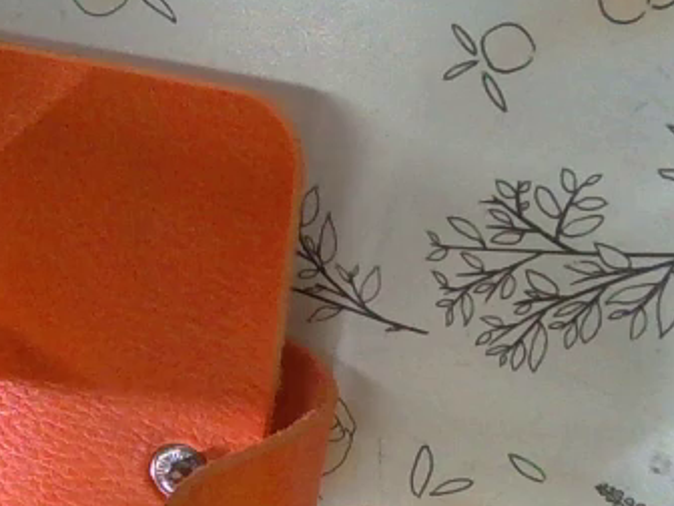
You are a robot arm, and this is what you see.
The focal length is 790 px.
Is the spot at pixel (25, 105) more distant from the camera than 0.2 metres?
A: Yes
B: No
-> B
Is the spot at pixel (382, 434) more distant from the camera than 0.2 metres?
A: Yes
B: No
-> B
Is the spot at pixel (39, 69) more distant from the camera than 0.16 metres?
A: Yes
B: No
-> B
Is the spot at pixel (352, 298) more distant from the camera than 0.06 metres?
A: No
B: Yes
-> B
